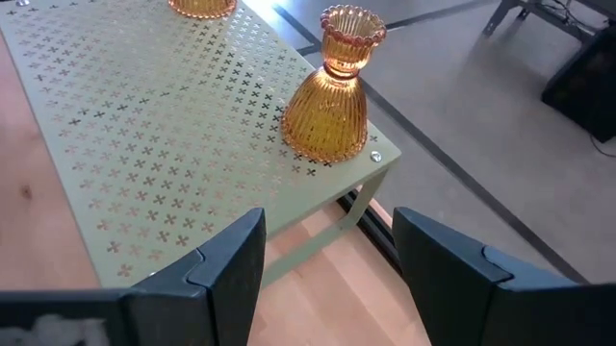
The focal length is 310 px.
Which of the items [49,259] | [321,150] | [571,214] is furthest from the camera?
[571,214]

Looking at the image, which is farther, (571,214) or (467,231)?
(571,214)

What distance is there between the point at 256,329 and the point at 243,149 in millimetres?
169

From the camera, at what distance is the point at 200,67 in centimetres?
27.3

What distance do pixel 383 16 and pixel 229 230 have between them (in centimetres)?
266.9

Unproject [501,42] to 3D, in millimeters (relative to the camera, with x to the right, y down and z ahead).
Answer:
(1531, -1007, 2442)

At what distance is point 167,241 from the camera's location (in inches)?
7.15

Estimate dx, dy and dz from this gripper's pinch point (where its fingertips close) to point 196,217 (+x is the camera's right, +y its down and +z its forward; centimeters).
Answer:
(-7.8, 1.0, 8.4)

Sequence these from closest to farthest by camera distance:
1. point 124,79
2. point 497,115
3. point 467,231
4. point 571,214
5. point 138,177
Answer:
point 138,177 < point 124,79 < point 467,231 < point 571,214 < point 497,115

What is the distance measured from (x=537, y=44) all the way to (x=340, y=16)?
3086mm

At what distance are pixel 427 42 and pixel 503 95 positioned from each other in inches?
25.48

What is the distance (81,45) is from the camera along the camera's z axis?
0.871ft

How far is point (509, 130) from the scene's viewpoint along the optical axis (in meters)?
1.861

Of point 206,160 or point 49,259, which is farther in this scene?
point 49,259

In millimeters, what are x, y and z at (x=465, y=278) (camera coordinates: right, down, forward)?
(34, 23, 67)

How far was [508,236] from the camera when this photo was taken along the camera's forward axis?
142.9 cm

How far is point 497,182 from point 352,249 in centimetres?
157.1

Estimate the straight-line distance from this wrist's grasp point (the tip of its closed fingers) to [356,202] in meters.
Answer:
0.239

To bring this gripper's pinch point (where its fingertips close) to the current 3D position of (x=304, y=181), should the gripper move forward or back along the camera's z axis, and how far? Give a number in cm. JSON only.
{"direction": "forward", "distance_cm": 11.2}

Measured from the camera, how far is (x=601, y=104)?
1856 mm

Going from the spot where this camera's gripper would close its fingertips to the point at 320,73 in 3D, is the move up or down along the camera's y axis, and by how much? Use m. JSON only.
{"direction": "up", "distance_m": 0.084}

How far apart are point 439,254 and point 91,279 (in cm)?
32.1

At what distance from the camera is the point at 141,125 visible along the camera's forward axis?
0.744 ft

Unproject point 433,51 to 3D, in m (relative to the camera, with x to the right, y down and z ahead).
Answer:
(0.901, -0.852, 2.224)

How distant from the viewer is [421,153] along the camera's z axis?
1.640 meters

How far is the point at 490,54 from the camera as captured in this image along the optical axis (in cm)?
232.5

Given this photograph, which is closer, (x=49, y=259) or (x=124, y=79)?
(x=124, y=79)
